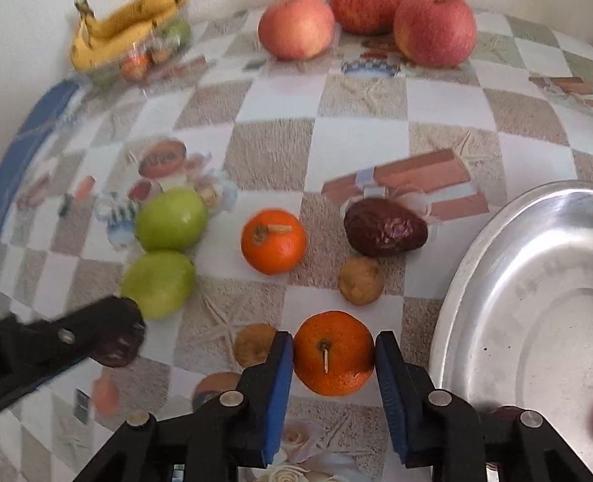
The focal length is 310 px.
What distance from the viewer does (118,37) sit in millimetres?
278

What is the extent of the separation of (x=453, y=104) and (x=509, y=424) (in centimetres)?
21.1

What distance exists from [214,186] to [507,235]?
185mm

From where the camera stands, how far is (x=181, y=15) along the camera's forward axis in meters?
0.307

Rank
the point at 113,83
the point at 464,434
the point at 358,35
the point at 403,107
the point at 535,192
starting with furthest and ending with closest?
the point at 113,83 > the point at 358,35 > the point at 403,107 > the point at 535,192 > the point at 464,434

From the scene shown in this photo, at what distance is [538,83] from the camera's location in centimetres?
19.9

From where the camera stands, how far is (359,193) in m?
0.184

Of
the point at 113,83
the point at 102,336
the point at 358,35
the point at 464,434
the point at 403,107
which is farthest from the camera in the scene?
the point at 113,83

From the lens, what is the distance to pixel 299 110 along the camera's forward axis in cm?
22.0

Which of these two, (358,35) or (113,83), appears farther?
(113,83)

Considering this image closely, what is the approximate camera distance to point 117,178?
246mm

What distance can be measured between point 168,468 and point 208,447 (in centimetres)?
2.0

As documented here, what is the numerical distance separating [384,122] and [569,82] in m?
0.228

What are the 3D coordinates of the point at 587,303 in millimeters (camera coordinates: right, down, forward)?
(173, 35, 123)

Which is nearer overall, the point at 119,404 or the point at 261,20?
the point at 119,404

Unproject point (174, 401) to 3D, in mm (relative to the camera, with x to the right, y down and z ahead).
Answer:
(-76, 93, 158)

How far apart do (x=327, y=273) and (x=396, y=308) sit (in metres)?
0.042

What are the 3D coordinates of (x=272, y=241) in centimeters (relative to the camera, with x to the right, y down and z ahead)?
(-1.2, 0.0, 15.5)

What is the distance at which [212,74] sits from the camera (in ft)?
0.908

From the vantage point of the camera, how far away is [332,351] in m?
0.114

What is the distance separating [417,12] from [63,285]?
37.0cm

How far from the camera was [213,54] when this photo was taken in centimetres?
30.5
